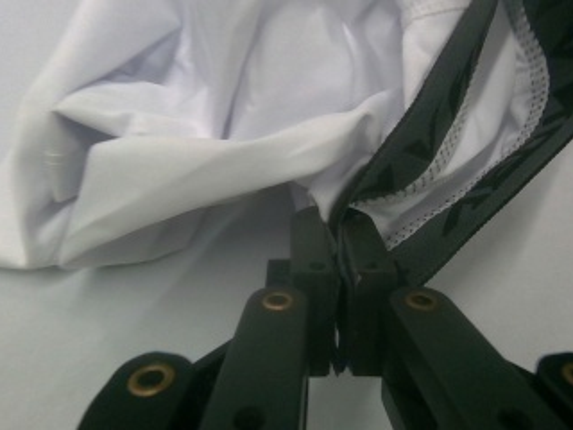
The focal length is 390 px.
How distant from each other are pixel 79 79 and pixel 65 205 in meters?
0.035

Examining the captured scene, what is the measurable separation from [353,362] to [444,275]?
0.241 ft

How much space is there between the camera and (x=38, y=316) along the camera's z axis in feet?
0.405

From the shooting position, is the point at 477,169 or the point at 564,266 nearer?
the point at 477,169

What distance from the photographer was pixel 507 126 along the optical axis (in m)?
0.113

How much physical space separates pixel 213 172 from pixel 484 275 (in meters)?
0.104

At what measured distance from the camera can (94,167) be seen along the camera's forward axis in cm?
9.2

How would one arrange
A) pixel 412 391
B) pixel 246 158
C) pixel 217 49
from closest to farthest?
pixel 412 391 < pixel 246 158 < pixel 217 49

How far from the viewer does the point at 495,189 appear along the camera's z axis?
0.311 ft

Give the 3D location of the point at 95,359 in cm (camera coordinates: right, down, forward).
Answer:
(-5.8, 4.4, 11.8)

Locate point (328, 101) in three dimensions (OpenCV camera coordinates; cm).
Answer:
(1.3, -3.4, 11.6)

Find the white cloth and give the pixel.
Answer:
(181, 135)

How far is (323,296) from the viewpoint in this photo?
79 mm

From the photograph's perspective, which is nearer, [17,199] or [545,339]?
[17,199]

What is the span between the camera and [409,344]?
0.204 feet

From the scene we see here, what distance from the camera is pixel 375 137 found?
0.319ft

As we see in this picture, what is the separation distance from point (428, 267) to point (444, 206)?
0.020 m

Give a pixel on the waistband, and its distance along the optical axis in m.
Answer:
(450, 135), 0.103 m

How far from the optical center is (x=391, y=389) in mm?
71
